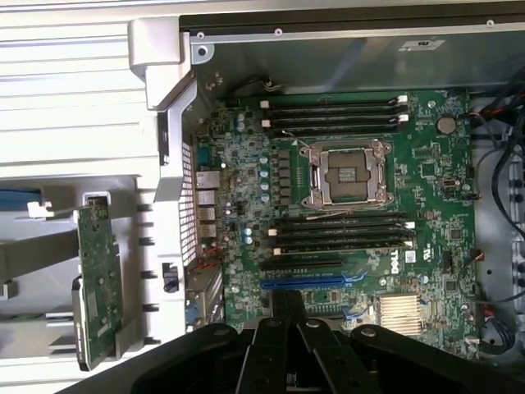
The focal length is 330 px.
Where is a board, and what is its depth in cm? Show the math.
Location: (427, 159)
Edges: (217, 231), (473, 223)
Span in the image = √((473 − 217)² + (231 − 223)²) = 256 px
Actual span ≈ 28.6 cm
Depth = focal length × actual span / span in the image = 330 × 28.6 / 256 = 36.9 cm
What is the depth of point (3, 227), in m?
0.369
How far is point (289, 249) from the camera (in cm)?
35.1
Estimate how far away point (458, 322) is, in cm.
36.3
